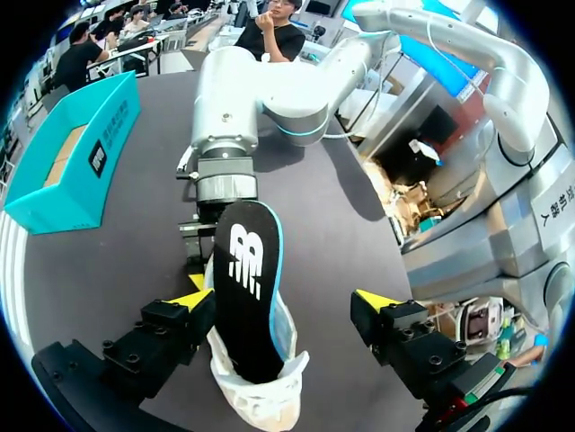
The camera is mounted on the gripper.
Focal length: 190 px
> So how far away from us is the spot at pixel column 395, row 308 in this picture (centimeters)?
approx. 7.0 cm
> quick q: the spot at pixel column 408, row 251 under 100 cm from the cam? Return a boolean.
true
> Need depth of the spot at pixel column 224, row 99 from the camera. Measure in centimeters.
approx. 20.1 cm
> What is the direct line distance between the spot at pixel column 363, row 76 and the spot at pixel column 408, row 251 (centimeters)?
approx. 73.7 cm
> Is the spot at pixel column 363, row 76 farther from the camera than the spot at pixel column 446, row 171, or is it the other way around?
the spot at pixel column 446, row 171
